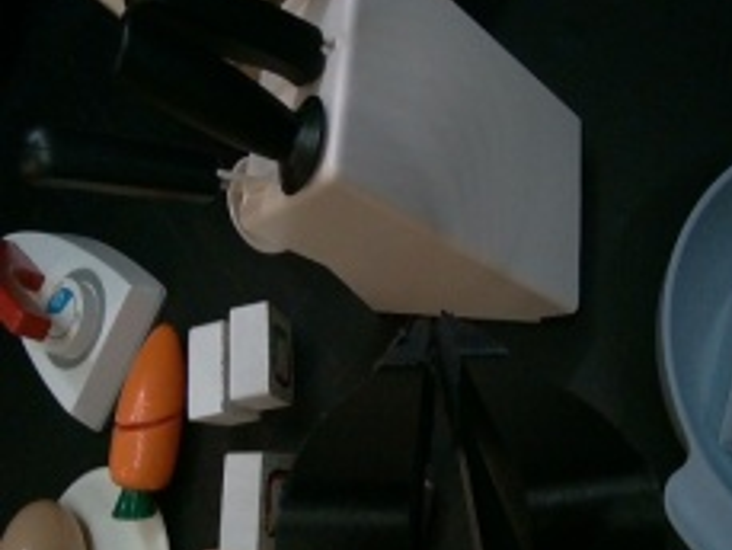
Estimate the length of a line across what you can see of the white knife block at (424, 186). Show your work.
True span ≈ 14.2 cm
Edge pixels: (311, 87), (568, 312)
Span in pixels = sqrt((568 - 311)^2 + (312 - 87)^2) = 342 px
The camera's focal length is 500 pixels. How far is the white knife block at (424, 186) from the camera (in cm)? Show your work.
Distance from the camera = focal length * true span / span in pixels = 500 * 14.2 / 342 = 20.8 cm
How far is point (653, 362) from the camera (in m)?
0.25
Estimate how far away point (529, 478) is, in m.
0.07
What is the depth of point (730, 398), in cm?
22.8
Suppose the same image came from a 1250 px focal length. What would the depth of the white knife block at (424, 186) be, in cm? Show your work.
Distance from the camera = focal length * true span / span in pixels = 1250 * 14.2 / 342 = 51.9 cm
